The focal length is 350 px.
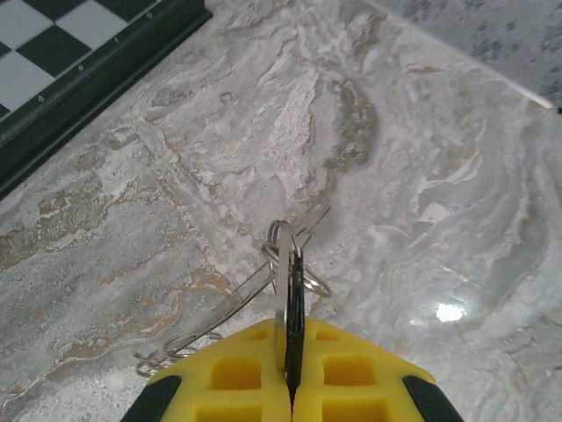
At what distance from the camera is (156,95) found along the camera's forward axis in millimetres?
322

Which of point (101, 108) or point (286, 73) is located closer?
point (101, 108)

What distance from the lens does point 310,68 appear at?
1.223 ft

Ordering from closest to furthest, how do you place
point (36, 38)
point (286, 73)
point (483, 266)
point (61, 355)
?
point (61, 355) → point (36, 38) → point (483, 266) → point (286, 73)

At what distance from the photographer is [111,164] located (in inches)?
11.41

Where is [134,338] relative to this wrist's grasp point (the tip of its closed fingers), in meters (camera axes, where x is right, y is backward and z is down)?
(-0.110, -0.155, 0.057)

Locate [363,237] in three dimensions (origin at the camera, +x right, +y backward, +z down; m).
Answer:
(0.072, -0.314, 0.024)

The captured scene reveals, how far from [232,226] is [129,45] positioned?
179mm

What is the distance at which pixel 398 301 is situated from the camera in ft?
0.982

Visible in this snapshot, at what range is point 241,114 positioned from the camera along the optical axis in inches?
13.14

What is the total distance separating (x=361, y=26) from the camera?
1.354 feet

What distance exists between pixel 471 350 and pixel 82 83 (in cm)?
39.3

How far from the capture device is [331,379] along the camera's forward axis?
0.235ft

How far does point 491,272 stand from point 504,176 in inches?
4.58

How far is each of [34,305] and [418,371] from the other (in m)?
0.272

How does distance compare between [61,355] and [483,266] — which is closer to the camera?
[61,355]

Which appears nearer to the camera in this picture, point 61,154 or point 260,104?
point 61,154

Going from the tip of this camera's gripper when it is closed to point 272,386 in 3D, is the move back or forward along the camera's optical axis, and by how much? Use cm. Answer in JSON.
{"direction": "back", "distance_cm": 3.2}

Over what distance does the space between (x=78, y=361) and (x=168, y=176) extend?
0.153 meters

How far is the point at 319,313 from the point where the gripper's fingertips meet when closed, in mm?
197

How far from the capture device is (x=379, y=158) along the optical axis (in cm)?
34.9

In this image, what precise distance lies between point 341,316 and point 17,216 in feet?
0.871

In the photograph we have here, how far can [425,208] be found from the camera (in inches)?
13.34

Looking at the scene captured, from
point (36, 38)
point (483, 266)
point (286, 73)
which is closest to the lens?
point (36, 38)

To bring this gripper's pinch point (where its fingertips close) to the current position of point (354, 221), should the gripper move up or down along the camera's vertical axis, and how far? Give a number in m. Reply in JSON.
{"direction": "up", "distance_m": 0.026}

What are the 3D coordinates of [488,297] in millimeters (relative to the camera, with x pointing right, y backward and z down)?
(190, -318, 80)

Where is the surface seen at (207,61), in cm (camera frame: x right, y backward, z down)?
(-7.9, -34.8, -15.1)
